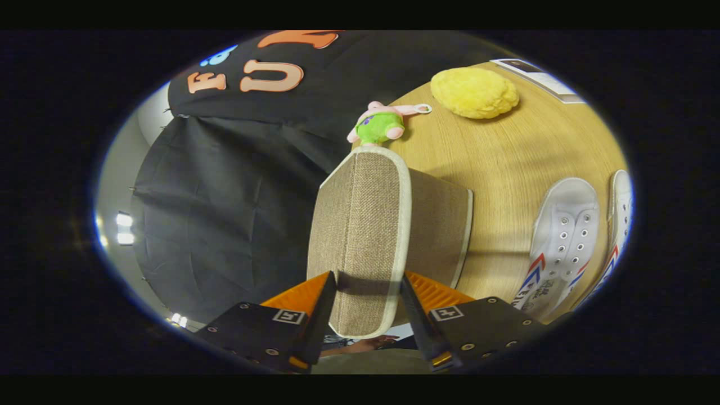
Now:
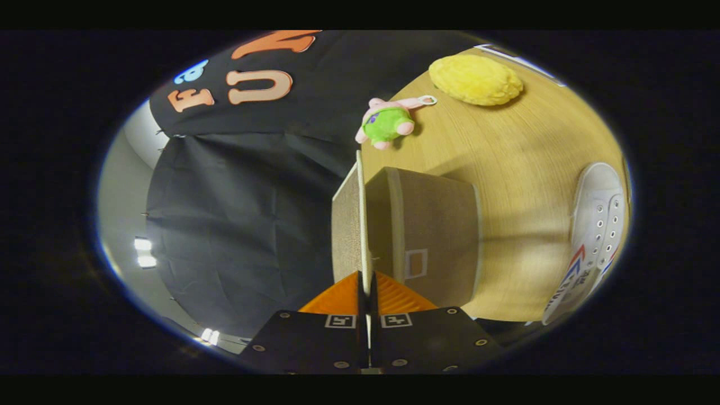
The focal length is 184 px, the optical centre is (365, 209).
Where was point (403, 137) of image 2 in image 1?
[391, 141]
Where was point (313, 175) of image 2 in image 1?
[300, 168]
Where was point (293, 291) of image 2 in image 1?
[262, 281]
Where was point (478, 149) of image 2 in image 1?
[458, 158]
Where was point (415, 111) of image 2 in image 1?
[409, 118]
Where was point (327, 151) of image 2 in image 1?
[318, 146]
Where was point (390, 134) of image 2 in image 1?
[379, 137]
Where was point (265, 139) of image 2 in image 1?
[261, 127]
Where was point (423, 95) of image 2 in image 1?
[420, 104]
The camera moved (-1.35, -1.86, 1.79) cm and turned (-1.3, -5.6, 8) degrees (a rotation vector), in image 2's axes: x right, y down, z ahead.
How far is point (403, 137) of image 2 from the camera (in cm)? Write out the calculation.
Same point in image 1: (391, 141)
Lens distortion: too large to triangulate
Depth by eye ≈ 46.0 cm
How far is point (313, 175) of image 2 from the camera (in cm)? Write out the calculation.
Same point in image 1: (300, 168)
Lens distortion: too large to triangulate
Depth by eye ≈ 93.6 cm
